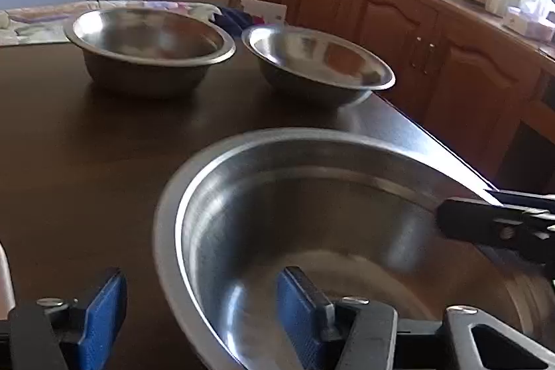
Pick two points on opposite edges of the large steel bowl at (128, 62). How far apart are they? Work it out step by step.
Actual span ≈ 10.9 cm
Opposite edges: (83, 53), (233, 53)
Apparent span = 233 − 83 = 150 px
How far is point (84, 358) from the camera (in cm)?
9.3
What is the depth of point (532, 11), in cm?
113.3
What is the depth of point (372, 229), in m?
0.209
